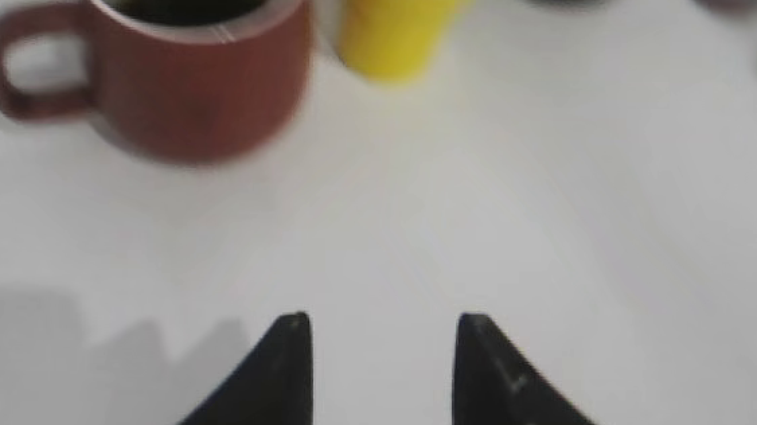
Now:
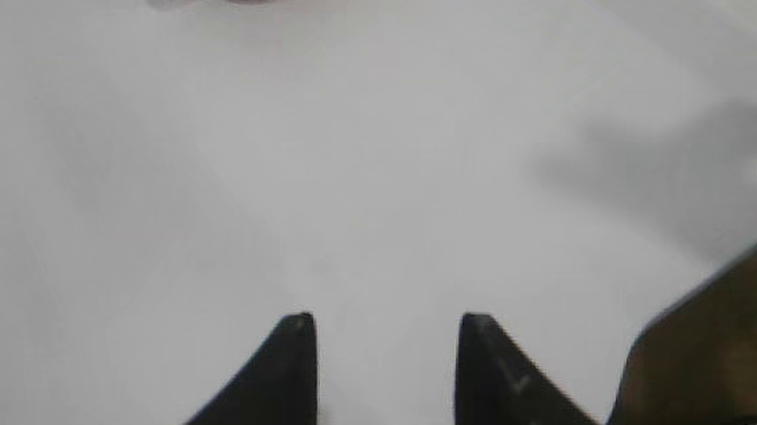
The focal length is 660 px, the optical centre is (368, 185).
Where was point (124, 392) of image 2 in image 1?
out of view
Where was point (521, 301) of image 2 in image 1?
out of view
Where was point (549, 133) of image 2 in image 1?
hidden
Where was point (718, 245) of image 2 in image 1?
out of view
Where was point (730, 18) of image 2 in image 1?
out of view
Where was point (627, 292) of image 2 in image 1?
out of view
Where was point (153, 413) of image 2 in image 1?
out of view
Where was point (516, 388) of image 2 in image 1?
on the gripper
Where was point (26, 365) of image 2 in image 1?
out of view
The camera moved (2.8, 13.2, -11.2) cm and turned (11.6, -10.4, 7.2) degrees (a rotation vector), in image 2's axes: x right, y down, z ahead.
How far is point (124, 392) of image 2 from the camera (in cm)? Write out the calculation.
Match in image 1: out of view, so can't triangulate
Depth by eye: about 28.2 cm
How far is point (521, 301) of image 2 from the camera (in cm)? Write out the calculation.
Match in image 1: out of view, so can't triangulate
Depth by eye: about 27.6 cm
